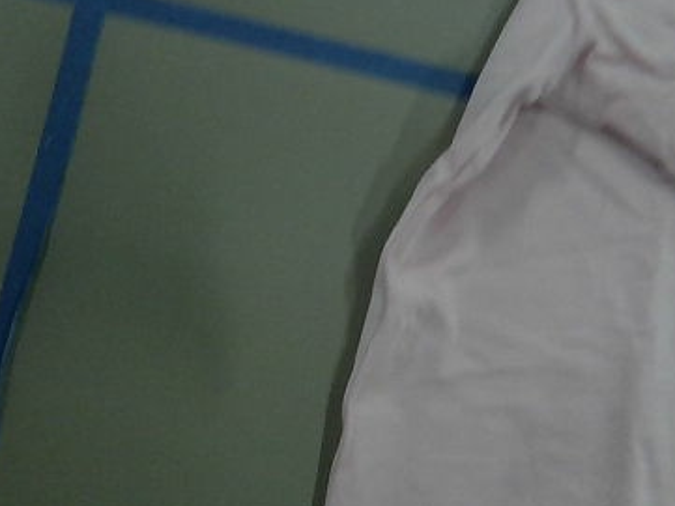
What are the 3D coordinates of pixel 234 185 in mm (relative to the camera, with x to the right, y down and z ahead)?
(-33, -21, 277)

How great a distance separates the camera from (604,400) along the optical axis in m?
0.29

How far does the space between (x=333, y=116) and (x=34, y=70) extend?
95 mm

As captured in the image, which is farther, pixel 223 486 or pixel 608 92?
pixel 608 92

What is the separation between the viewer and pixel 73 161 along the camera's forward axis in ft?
0.88

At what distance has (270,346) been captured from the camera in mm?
271

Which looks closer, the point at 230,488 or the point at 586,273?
the point at 230,488

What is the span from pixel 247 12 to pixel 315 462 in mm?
147

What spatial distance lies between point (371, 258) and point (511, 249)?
0.05 meters

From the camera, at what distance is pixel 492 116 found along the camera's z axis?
0.925 feet

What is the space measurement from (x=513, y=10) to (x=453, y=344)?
0.12m

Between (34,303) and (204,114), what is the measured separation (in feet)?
0.26

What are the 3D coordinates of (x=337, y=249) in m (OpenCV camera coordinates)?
(0.000, -0.001, 0.279)

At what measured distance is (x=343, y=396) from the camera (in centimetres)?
27.2

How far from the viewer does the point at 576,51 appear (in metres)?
0.30

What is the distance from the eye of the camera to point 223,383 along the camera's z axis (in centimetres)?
26.6

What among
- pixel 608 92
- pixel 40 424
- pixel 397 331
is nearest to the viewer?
pixel 40 424

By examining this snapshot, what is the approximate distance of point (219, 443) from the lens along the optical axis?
10.36 inches

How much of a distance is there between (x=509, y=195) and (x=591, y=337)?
0.177 feet

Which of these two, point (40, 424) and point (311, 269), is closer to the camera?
point (40, 424)

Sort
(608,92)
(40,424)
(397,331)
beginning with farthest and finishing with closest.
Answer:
1. (608,92)
2. (397,331)
3. (40,424)

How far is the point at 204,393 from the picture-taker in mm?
265

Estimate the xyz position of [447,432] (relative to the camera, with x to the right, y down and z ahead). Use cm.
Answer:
(3.5, 5.7, 27.5)
